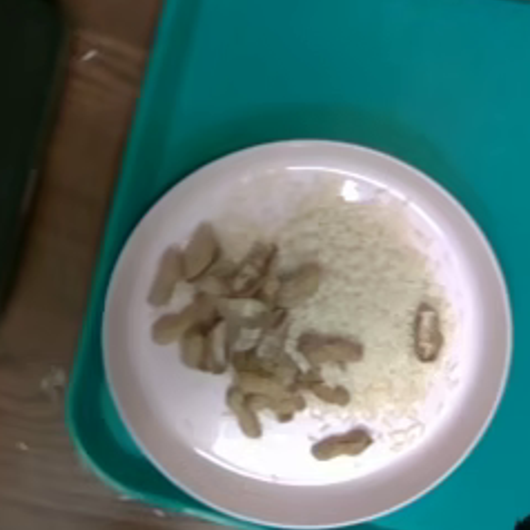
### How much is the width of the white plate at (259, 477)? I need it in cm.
Around 18.7 centimetres.

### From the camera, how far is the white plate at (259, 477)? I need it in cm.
Around 36.4 centimetres.

